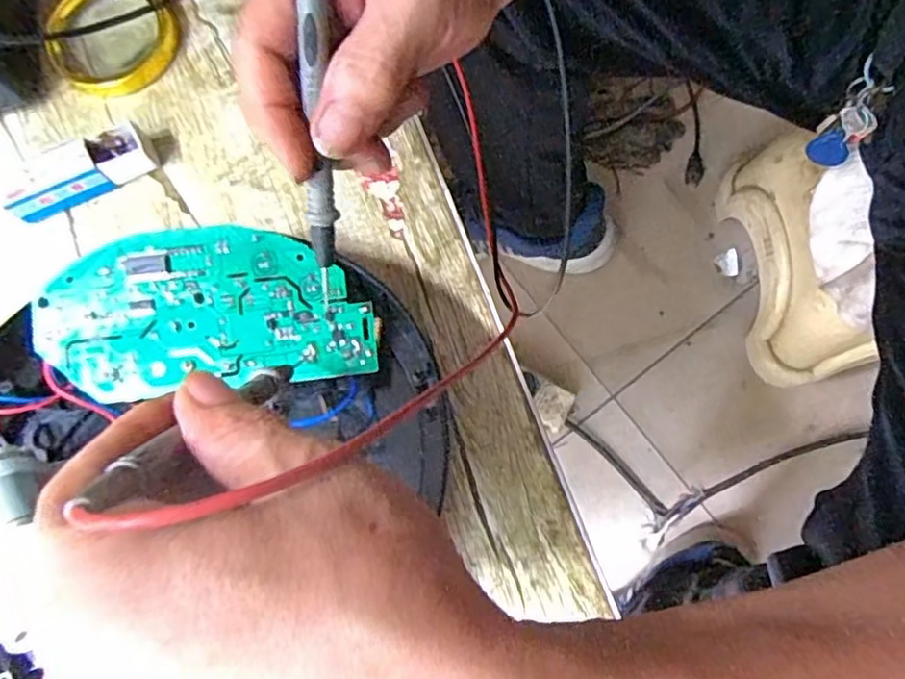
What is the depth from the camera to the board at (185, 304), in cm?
28.9
